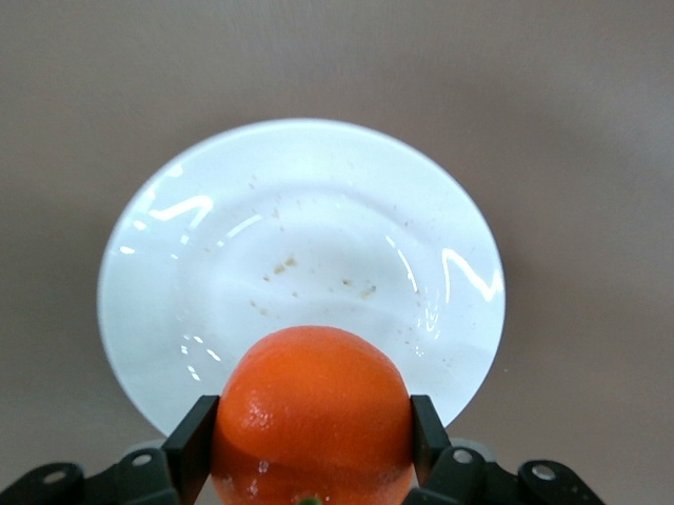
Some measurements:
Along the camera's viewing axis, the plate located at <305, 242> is 0.24 m out.
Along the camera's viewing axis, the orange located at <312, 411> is 0.12 m out.
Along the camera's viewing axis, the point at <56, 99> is 0.21 m out.
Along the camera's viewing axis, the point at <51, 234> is 0.24 m out.
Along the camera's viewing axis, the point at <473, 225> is 0.22 m out.
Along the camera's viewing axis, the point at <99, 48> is 0.21 m out.
